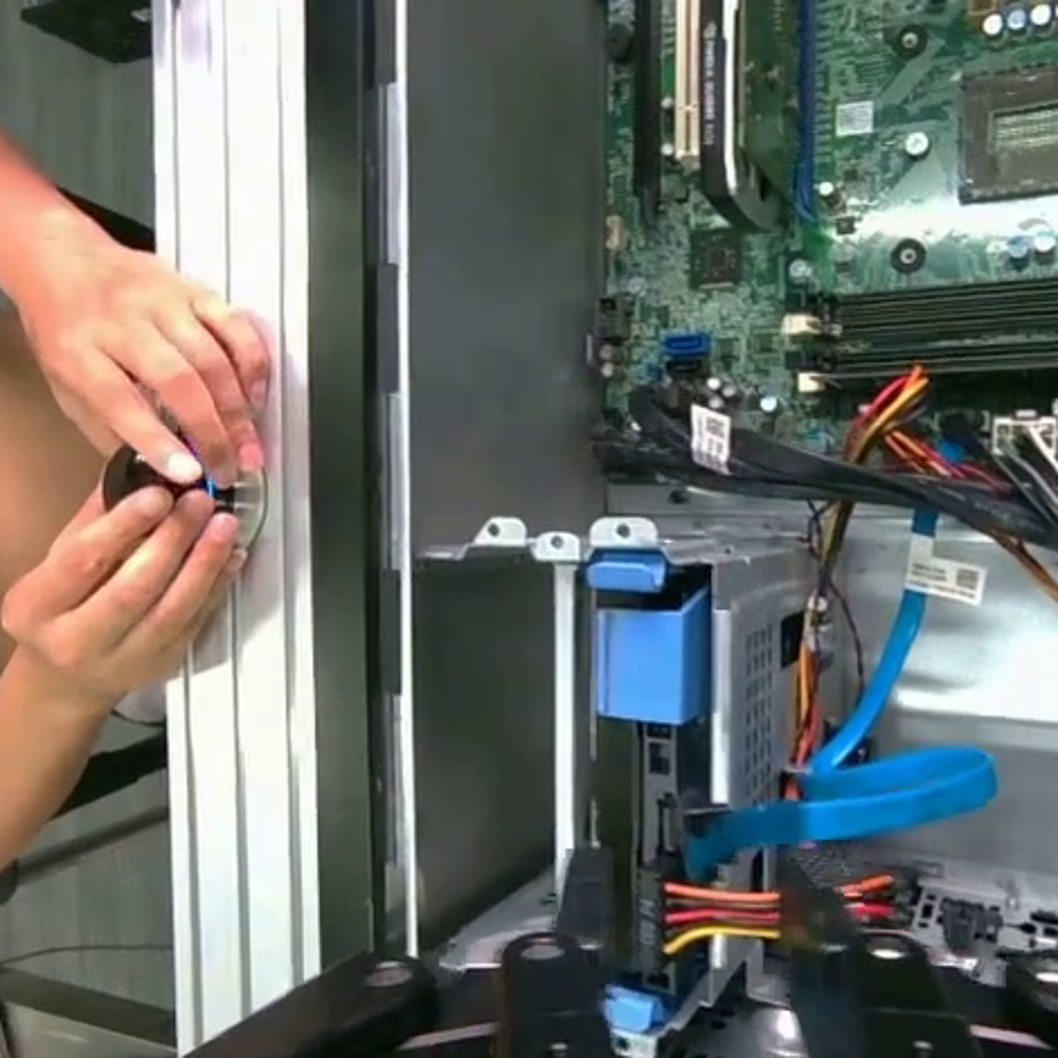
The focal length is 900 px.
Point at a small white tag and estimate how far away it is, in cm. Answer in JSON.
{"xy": [933, 577], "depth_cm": 27.8}
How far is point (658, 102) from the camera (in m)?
0.345
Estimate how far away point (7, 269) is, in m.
0.452
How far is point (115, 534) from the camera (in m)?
0.426
